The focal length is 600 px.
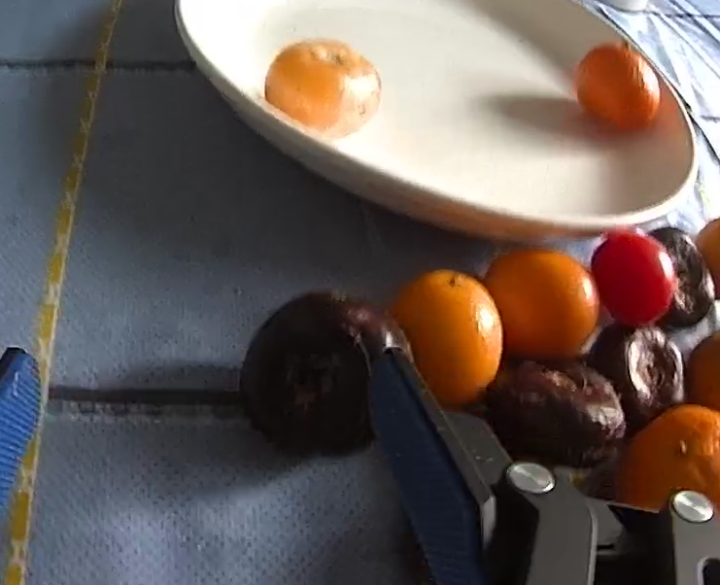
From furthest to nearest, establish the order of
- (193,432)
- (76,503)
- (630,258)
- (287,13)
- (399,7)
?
(399,7) → (287,13) → (630,258) → (193,432) → (76,503)

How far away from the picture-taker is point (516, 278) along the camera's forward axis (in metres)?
0.181

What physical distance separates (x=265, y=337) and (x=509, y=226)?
84 mm

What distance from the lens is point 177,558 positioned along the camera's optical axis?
0.134m

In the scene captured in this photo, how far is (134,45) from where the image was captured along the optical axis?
257mm

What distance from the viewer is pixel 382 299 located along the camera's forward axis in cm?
19.9

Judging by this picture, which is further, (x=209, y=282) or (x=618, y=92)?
(x=618, y=92)

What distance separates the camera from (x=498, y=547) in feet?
0.254

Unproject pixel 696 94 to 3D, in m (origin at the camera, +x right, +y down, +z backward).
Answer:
(0.258, -0.129, -0.376)

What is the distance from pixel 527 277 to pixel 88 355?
0.436 ft

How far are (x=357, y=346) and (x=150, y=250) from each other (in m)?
0.086

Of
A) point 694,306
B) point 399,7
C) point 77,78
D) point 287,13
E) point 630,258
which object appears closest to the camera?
point 630,258

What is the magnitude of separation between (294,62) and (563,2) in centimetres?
22.5

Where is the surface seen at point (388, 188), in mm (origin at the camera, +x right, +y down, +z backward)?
(9, -31, -178)

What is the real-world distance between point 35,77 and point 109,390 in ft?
0.533

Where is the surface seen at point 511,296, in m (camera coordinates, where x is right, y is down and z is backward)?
(0.047, 0.002, -0.180)

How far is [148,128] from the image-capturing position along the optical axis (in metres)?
0.223

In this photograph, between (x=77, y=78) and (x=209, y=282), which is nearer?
(x=209, y=282)

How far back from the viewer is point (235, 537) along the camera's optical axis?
0.141 metres

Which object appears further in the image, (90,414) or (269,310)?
(269,310)

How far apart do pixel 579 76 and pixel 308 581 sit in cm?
24.6

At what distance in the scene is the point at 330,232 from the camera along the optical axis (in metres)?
0.211

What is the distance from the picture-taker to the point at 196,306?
18.0 cm
